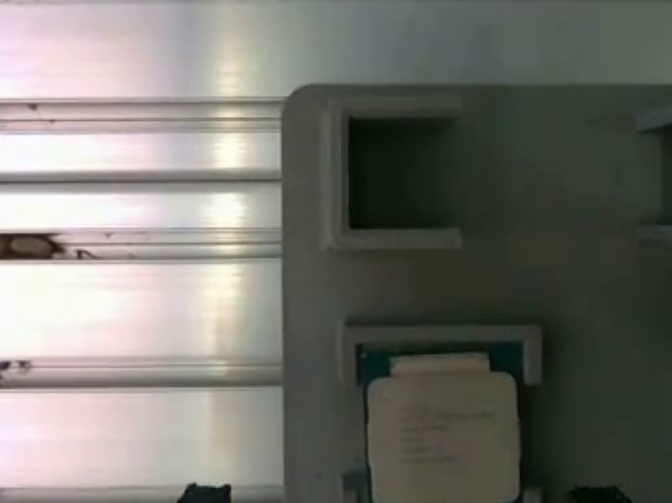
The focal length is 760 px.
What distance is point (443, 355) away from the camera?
0.218m

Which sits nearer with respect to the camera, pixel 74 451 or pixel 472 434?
pixel 472 434

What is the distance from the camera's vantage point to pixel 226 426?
0.239m

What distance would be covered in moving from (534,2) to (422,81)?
0.139 feet

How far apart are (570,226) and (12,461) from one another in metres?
0.186

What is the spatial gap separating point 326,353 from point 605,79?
0.120 metres

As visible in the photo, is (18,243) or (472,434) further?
(18,243)

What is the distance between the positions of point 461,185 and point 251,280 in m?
0.070

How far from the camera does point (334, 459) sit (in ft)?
0.762

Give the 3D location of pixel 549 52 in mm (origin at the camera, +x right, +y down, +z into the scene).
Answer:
(66, -61, 230)

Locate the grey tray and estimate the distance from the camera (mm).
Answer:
(605, 264), 229 mm

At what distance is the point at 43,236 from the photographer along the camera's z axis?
0.785ft

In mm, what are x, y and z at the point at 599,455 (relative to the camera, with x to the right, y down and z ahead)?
(81, 62, 233)

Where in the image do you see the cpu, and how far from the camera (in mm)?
(445,438), 218 mm

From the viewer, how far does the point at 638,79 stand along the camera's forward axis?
23.0 cm

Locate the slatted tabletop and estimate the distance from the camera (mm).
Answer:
[126, 31], 230 mm

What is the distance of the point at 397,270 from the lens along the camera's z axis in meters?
0.229

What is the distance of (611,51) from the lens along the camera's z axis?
0.754 ft

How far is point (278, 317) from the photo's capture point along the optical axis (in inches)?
9.30
